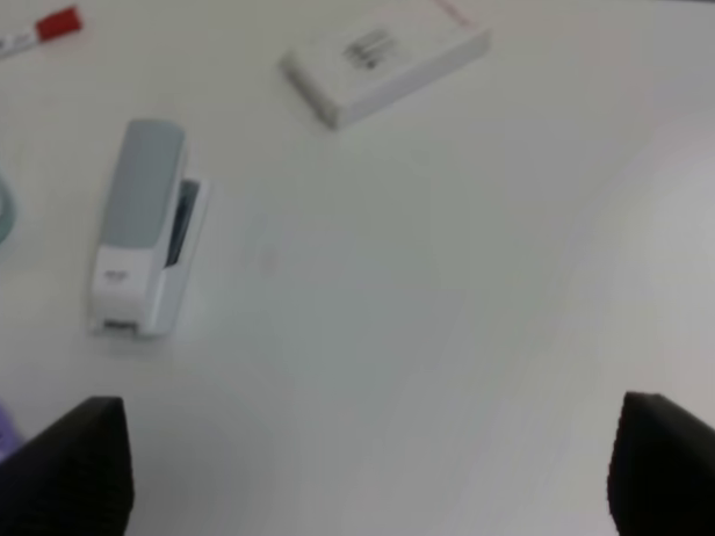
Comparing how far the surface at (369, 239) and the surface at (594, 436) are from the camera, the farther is the surface at (369, 239).
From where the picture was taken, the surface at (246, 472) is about 0.44 m away.
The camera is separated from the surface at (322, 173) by 0.55 m.
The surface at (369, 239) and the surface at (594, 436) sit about 0.20 m from each other.
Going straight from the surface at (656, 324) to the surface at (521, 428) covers 0.13 m.
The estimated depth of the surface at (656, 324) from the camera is 0.49 m.
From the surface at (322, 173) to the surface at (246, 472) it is 0.23 m.
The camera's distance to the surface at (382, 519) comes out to 0.42 m.
